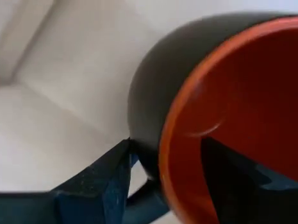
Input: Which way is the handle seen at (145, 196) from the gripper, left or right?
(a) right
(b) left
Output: (b)
